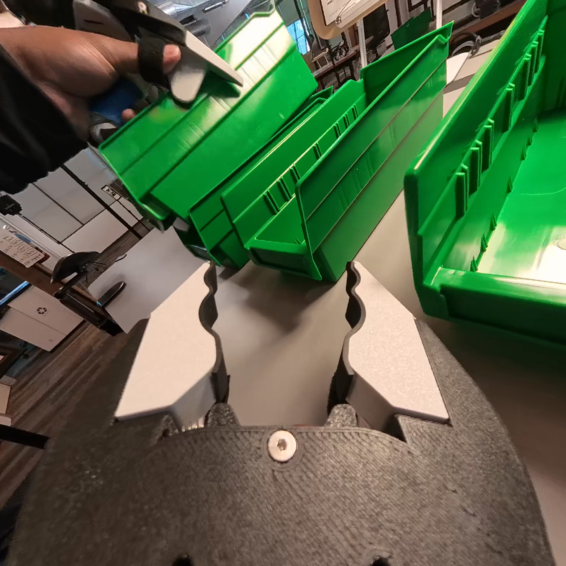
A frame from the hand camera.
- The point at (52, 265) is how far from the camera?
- It's roughly 441.0 centimeters from the lens.
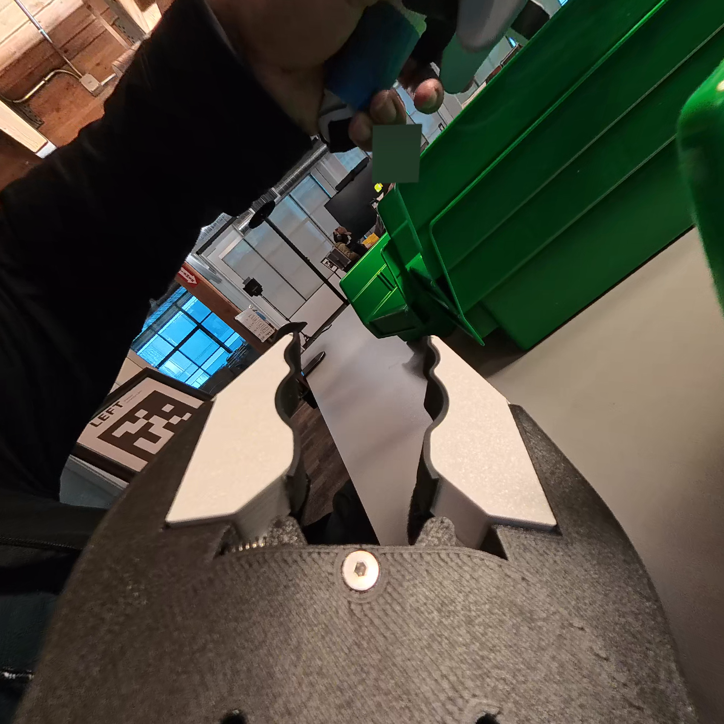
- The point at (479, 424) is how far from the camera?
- It's roughly 8.5 centimeters from the lens.
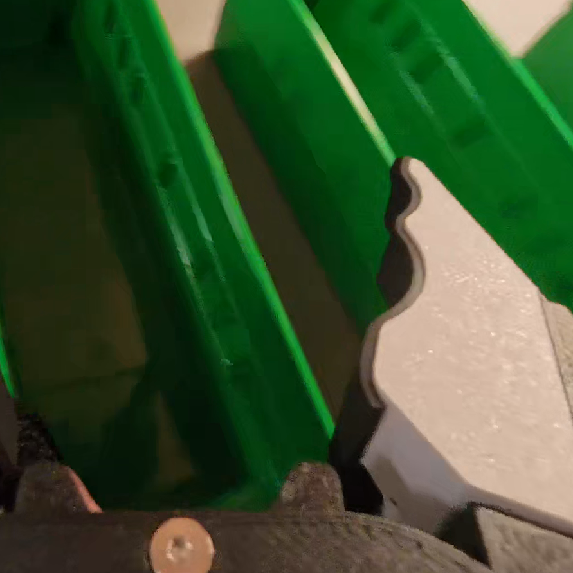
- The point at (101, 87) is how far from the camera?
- It's roughly 26.9 centimeters from the lens.
